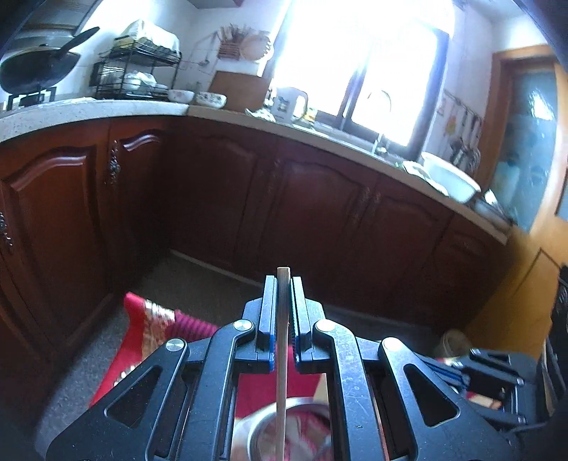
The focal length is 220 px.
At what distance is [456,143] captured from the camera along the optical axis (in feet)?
3.366

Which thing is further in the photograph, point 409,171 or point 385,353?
point 409,171

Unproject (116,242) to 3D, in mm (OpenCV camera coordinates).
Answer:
(-564, 32, 602)

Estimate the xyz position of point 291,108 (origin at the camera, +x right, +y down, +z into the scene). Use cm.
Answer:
(5.4, -65.0, 102.0)

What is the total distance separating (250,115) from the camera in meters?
0.720

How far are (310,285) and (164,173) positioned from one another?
818 millimetres

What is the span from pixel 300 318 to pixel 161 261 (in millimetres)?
1100

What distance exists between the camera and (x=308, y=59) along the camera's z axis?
1.067 m

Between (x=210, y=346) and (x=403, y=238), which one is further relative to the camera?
(x=403, y=238)

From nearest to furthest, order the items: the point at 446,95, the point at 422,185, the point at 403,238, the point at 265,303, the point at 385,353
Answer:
1. the point at 385,353
2. the point at 265,303
3. the point at 422,185
4. the point at 403,238
5. the point at 446,95

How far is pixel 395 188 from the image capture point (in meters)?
0.750

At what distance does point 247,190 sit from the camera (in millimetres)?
848

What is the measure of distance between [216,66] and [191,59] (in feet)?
0.699

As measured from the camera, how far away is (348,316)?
41.41 inches

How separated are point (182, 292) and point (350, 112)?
1.359 metres

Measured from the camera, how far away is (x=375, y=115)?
44.76 inches

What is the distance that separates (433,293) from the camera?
917 millimetres

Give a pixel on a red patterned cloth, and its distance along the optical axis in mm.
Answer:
(149, 330), 235 mm
